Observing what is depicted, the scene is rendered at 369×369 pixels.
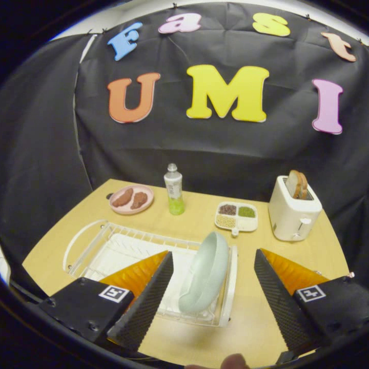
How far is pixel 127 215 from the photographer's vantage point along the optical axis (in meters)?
0.638

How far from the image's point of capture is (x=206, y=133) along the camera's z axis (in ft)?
2.288

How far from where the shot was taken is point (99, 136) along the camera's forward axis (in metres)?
0.830

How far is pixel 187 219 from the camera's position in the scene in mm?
609

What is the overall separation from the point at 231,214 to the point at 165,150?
0.462 meters

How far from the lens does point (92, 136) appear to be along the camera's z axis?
33.26 inches

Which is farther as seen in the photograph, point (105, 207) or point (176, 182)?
point (105, 207)

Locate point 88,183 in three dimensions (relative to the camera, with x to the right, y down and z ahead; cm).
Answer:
(-65.3, -1.6, 97.1)

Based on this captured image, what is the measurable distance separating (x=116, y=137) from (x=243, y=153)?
663 millimetres

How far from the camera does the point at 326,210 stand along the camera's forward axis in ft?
2.247

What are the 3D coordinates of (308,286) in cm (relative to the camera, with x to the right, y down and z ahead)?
(7.1, 7.2, 5.9)

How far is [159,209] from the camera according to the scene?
0.665m

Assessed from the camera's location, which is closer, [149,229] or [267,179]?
[149,229]

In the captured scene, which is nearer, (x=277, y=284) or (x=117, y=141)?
(x=277, y=284)

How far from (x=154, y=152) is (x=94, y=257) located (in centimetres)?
60.4

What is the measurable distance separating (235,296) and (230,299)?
0.103 meters

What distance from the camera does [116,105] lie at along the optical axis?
0.712 metres

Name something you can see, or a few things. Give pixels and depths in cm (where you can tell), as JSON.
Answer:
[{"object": "white wire dish rack", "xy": [130, 243]}, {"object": "wooden table", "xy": [324, 250], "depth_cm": 36.9}]
